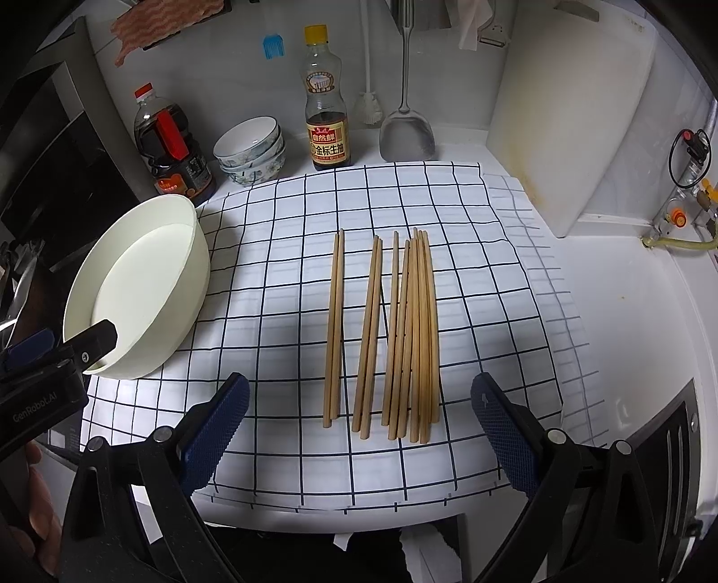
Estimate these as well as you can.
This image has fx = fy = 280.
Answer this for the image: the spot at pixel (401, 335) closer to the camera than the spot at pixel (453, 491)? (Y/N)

N.

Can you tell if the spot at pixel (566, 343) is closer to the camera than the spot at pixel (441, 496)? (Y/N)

N.

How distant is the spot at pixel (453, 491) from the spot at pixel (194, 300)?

Around 34.6 cm.

